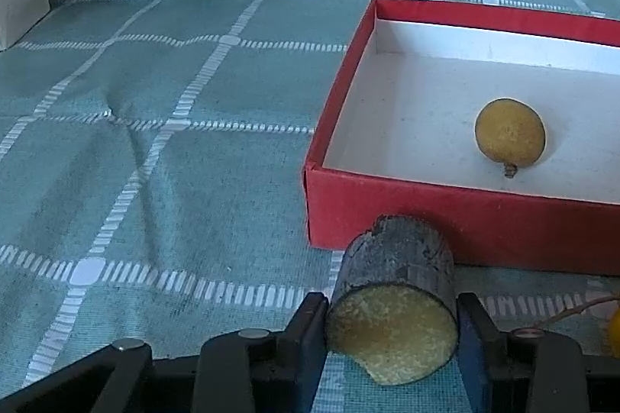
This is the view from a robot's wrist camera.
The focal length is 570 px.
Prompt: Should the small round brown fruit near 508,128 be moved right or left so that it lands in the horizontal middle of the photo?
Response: left

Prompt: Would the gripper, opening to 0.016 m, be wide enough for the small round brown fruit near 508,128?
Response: no

